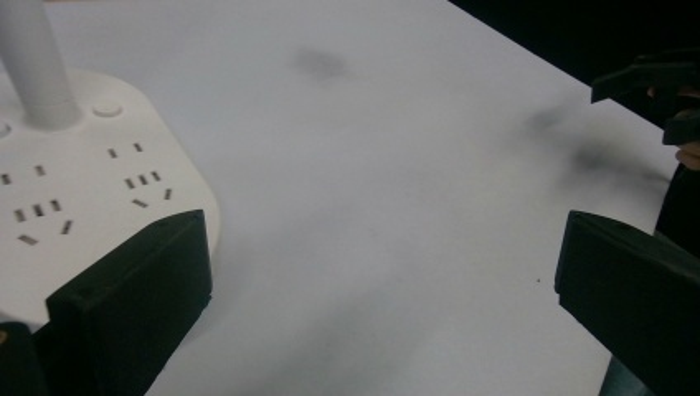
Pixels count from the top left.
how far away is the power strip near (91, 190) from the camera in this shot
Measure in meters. Depth: 0.173 meters.
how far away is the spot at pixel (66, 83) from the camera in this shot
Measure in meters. Depth: 0.182 meters.
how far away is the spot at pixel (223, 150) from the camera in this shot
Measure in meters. Depth: 0.258 meters.
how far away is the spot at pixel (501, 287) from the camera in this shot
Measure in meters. Depth: 0.247 meters.
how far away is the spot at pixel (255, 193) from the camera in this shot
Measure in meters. Depth: 0.241 meters.
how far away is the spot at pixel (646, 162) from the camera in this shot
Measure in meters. Depth: 0.436 meters.
